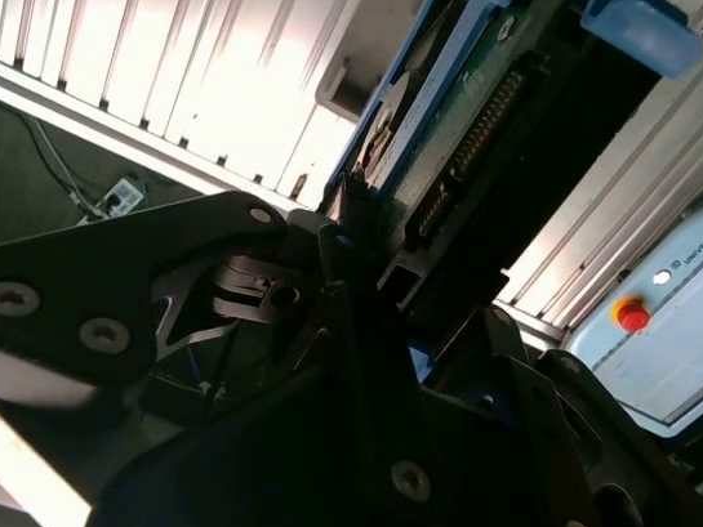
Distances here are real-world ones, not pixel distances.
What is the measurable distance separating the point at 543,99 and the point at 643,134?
0.47 meters

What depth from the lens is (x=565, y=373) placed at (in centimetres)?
11.5

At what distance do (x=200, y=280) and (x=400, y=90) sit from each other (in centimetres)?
11.8

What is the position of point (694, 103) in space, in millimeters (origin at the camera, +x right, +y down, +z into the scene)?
(325, -152, 472)

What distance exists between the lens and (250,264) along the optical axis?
0.11 metres

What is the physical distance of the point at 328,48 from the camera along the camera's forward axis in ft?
1.51

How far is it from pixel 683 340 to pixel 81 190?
1459 millimetres

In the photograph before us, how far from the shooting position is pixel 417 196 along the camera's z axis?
4.77 inches

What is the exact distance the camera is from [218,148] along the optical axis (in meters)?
0.51

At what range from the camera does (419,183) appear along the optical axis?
124 mm

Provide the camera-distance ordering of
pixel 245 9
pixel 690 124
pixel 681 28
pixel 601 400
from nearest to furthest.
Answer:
pixel 681 28 → pixel 601 400 → pixel 245 9 → pixel 690 124

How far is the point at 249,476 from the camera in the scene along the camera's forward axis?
0.206ft

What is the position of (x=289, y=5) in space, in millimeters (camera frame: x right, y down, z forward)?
(-54, -224, 443)

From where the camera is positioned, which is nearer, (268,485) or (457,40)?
(268,485)

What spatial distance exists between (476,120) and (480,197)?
1.6 cm

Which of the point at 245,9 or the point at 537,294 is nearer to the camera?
the point at 245,9

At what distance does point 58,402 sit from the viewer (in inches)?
2.58

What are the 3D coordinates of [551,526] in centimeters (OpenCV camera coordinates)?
(2.7, 3.5, 6.7)

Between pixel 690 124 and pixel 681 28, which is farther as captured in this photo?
pixel 690 124

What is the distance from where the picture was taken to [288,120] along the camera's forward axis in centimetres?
49.4

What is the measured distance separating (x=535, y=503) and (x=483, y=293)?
54 mm

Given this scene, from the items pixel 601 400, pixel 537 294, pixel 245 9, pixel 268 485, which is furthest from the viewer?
pixel 537 294

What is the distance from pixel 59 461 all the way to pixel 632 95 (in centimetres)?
10.9
